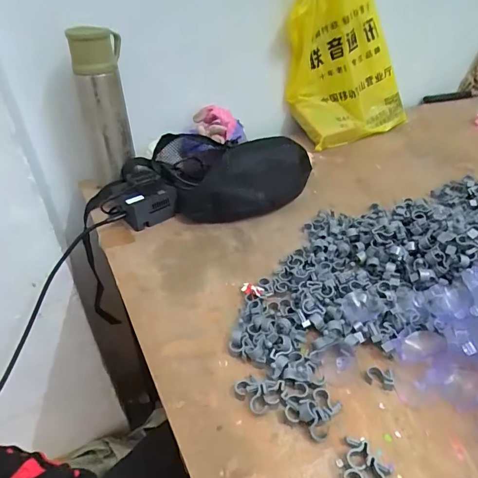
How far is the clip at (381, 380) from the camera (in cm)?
35.7
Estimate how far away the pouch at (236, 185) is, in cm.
60.7
